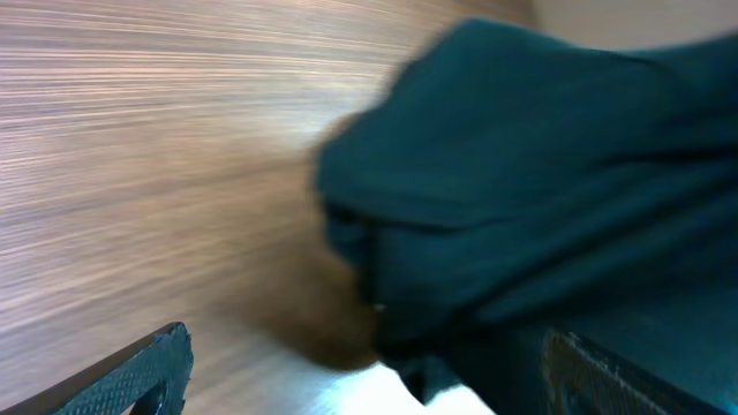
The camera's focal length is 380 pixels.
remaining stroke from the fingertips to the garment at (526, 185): 10.6 cm
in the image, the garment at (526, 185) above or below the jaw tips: above
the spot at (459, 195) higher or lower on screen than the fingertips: higher
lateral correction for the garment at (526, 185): right by 8.0 cm
